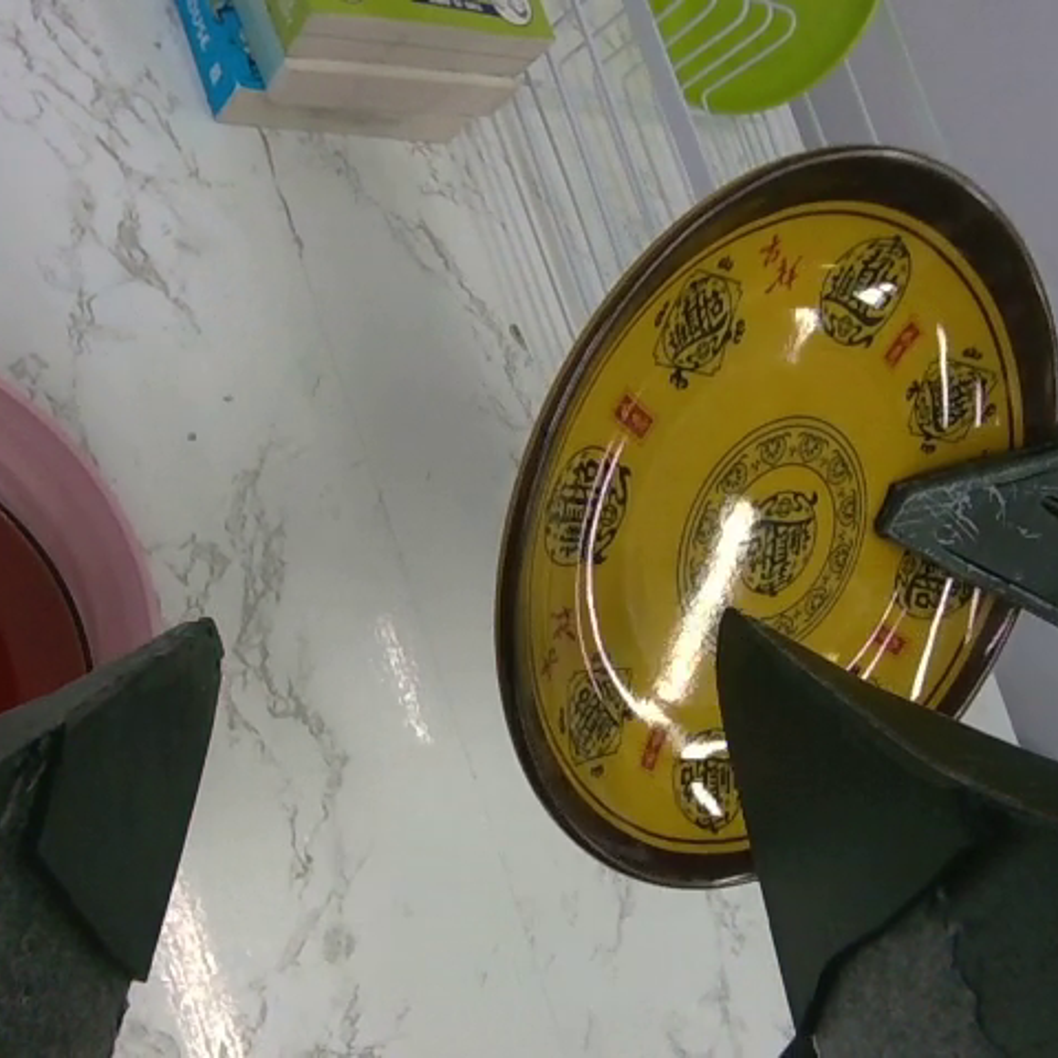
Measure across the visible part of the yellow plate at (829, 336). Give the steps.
Physical size ≈ 14.7 cm
Opposite edges: (683, 885), (861, 148)
Size in pixels = √((861 − 683)² + (885 − 148)²) = 758 px
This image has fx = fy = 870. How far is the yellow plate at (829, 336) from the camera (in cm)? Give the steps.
Depth = focal length × physical size ÷ size in pixels = 870 × 14.7 ÷ 758 = 16.9 cm
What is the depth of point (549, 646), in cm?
15.9
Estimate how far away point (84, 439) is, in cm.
29.1
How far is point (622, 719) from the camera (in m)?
0.17
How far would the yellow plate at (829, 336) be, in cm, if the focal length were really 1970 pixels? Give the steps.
Depth = focal length × physical size ÷ size in pixels = 1970 × 14.7 ÷ 758 = 38.2 cm
